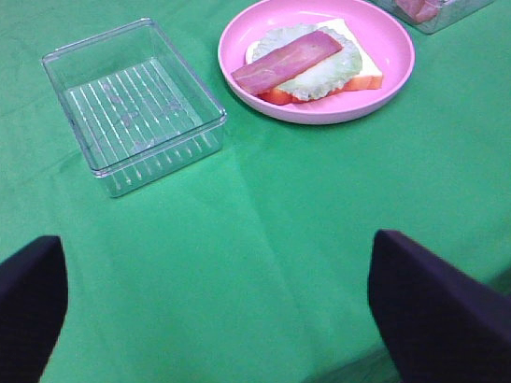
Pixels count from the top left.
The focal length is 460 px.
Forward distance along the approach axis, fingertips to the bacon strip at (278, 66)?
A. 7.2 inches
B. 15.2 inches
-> B
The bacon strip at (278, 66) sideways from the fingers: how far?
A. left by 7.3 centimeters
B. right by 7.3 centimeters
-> B
